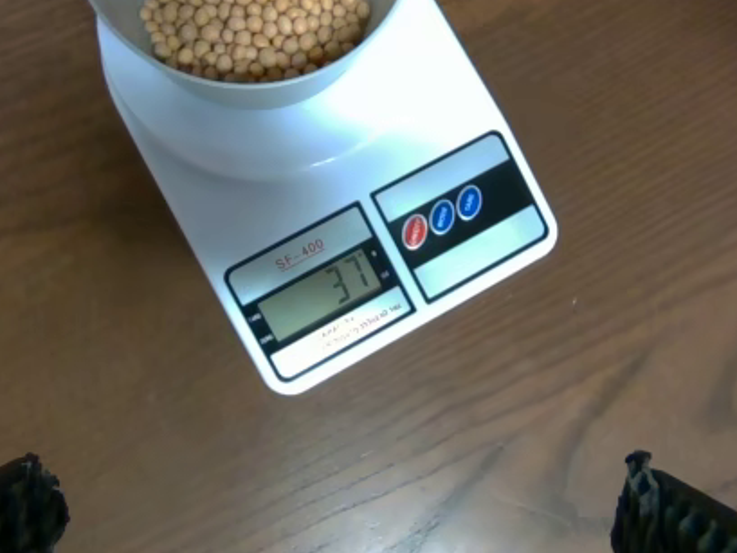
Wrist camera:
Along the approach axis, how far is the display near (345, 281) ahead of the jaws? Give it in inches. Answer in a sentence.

The display near (345, 281) lies ahead of the gripper tips, along the gripper axis, by 6.4 in.

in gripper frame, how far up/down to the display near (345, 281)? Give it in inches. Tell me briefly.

Shift 1.4 in down.

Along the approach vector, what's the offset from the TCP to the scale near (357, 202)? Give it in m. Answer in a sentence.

The approach depth from the fingertips to the scale near (357, 202) is about 0.180 m.

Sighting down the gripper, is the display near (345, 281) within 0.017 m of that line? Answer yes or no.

No

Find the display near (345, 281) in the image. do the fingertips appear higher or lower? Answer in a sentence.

The fingertips are lower in the image.

